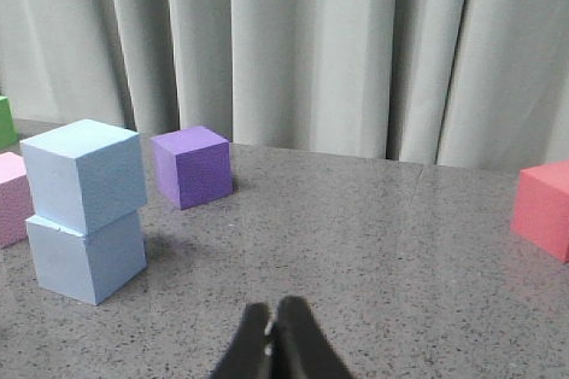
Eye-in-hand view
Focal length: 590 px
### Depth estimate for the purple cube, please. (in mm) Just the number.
584

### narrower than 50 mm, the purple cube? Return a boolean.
false

